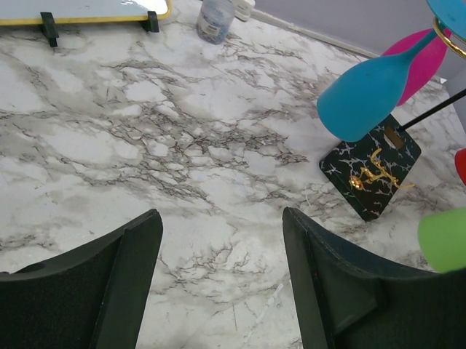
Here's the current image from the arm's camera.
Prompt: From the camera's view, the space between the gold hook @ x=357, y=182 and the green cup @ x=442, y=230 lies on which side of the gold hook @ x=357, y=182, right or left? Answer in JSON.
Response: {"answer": "right"}

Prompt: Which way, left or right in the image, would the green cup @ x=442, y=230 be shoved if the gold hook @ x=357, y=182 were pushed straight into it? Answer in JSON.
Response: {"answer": "right"}

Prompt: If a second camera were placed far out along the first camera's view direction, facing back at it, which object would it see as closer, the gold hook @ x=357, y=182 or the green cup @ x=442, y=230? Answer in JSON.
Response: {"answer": "the gold hook"}

